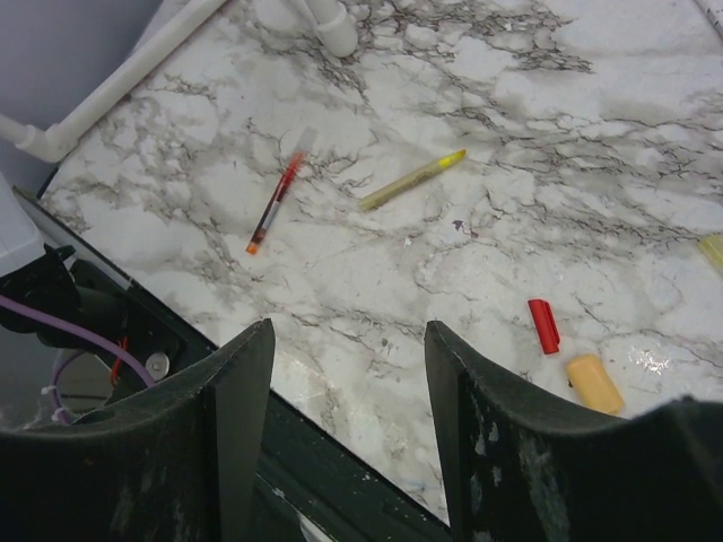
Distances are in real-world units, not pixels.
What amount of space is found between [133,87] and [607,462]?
0.658 meters

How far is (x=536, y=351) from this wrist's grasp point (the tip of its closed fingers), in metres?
0.232

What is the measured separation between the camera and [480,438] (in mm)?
76

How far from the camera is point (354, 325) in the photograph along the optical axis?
1.276 ft

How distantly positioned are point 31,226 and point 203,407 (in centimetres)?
36.1

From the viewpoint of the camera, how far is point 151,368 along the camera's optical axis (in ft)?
1.441

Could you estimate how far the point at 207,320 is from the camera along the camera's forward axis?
0.443 metres

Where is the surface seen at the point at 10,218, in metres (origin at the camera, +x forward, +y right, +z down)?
(0.336, -0.272, -0.043)

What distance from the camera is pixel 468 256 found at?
36.9 centimetres

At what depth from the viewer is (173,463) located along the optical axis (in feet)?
0.242

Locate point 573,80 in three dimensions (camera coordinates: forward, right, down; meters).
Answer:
(0.374, 0.177, -0.165)

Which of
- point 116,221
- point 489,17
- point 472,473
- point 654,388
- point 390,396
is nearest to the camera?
point 472,473

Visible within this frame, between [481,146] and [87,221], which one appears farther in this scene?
[87,221]

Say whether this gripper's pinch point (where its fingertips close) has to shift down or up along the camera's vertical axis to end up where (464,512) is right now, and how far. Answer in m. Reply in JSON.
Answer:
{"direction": "down", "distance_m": 0.029}

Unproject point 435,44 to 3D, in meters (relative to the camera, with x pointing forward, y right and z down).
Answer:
(0.429, 0.069, -0.224)

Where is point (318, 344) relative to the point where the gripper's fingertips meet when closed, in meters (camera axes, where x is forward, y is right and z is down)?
(0.247, -0.036, 0.044)

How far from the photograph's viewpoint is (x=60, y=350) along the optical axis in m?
0.499

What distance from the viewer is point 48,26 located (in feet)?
1.791

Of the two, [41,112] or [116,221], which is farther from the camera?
[41,112]

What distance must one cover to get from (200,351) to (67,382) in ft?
0.595

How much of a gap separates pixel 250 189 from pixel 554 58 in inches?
12.34

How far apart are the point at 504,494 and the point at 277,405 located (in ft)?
1.170

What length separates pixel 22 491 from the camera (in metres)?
0.047

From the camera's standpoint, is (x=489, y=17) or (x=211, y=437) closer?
(x=211, y=437)

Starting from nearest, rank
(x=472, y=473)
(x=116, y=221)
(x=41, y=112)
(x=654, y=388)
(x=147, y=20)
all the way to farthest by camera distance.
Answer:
(x=472, y=473) → (x=654, y=388) → (x=116, y=221) → (x=41, y=112) → (x=147, y=20)

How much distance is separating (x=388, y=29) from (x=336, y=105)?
95mm

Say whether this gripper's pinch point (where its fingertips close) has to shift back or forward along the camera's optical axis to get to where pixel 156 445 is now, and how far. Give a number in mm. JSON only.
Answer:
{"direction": "back", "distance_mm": 81}
